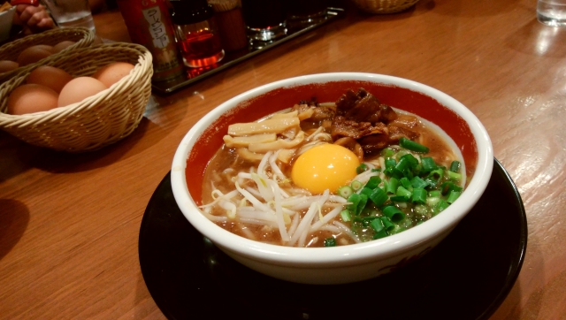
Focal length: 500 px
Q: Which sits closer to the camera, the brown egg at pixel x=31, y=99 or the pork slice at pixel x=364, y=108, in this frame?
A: the pork slice
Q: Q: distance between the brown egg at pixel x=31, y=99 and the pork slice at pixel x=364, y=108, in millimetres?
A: roughly 295 millimetres
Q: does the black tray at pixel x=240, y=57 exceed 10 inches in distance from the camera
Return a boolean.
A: true
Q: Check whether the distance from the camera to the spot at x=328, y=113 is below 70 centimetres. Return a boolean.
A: true
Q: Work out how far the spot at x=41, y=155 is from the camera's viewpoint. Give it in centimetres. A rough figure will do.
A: roughly 48 centimetres
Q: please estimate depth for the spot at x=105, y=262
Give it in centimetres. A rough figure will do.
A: roughly 34 centimetres
